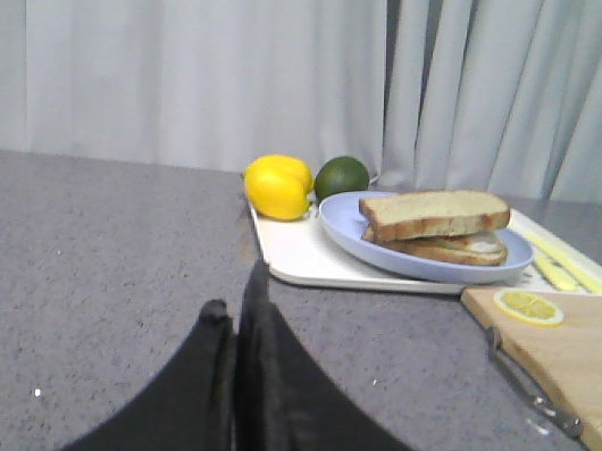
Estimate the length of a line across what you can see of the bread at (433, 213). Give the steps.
Real size ≈ 14.1 cm
Opposite edges: (369, 220), (509, 206)
Size in pixels = √((509 - 369)² + (220 - 206)²) = 141 px
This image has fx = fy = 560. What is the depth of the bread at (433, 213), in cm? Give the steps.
Depth = focal length · real size / size in pixels = 560 · 14.1 / 141 = 56.0 cm
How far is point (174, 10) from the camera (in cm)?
75.7
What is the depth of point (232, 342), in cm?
11.1
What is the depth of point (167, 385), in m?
0.081
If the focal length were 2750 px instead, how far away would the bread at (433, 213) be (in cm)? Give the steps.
Depth = focal length · real size / size in pixels = 2750 · 14.1 / 141 = 275.0 cm
